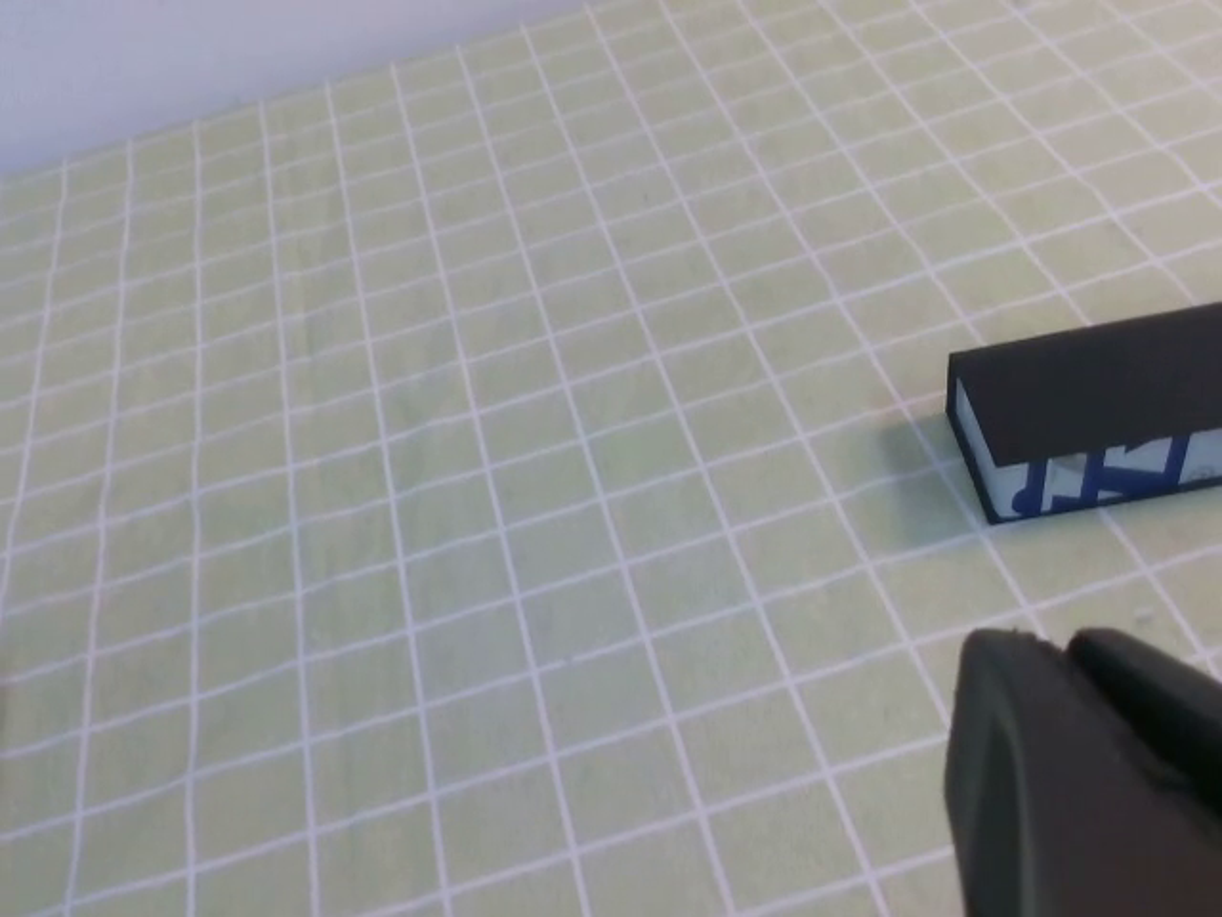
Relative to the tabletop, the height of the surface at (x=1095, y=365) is 1.5 inches.
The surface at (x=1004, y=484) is 0.9 inches above the tabletop.
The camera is 15.5 inches above the tabletop.
